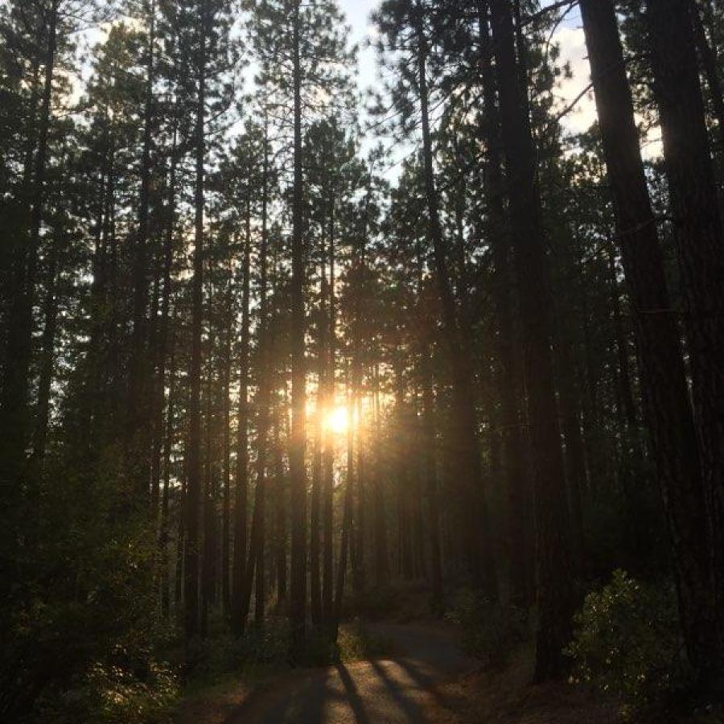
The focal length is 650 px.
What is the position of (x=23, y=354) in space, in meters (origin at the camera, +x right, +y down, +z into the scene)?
(-4.81, -0.11, 9.29)

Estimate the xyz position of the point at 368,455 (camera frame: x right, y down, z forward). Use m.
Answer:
(0.36, 5.64, 39.28)

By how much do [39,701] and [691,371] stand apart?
7.64 metres

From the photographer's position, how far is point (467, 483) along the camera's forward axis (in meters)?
17.2

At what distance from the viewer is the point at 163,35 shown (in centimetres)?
1894

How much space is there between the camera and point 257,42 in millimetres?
18078

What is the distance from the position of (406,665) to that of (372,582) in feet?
72.0

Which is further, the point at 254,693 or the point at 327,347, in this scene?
the point at 327,347

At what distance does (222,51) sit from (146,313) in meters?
8.41

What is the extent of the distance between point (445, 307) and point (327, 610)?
35.2ft

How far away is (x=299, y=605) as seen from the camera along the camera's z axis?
1603cm

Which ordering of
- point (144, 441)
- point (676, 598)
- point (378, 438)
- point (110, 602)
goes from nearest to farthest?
point (676, 598) → point (110, 602) → point (144, 441) → point (378, 438)

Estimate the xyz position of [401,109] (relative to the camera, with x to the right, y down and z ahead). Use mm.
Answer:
(520, -3375, 8711)

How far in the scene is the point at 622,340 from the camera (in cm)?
2612

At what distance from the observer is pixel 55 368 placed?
8.91 meters

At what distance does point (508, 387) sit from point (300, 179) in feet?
26.4

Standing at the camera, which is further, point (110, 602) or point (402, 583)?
point (402, 583)

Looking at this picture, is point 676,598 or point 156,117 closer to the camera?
point 676,598

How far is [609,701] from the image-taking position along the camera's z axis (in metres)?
7.24

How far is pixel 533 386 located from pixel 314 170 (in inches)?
432

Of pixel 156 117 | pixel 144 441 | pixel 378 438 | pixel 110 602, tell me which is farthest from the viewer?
pixel 378 438

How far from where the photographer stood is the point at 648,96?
603 inches

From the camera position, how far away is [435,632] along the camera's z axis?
851 inches
